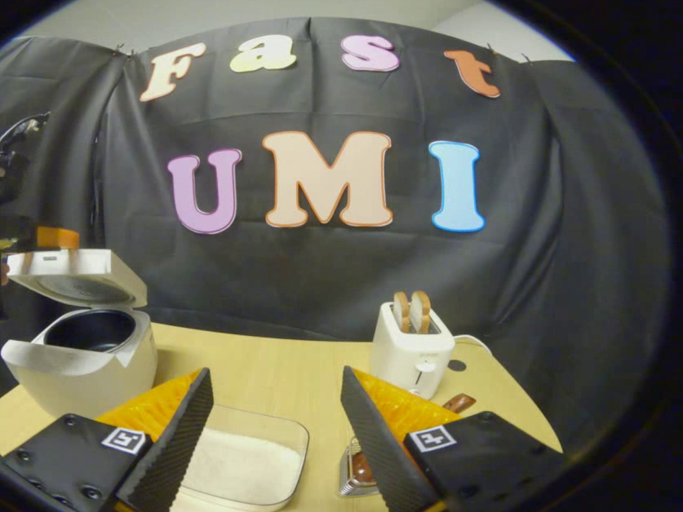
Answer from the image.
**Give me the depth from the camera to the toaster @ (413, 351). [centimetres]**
About 42.1 cm.

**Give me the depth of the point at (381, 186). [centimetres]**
About 76.6 cm.

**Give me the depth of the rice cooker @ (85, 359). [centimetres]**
About 18.3 cm.

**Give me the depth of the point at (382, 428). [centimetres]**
About 8.0 cm.

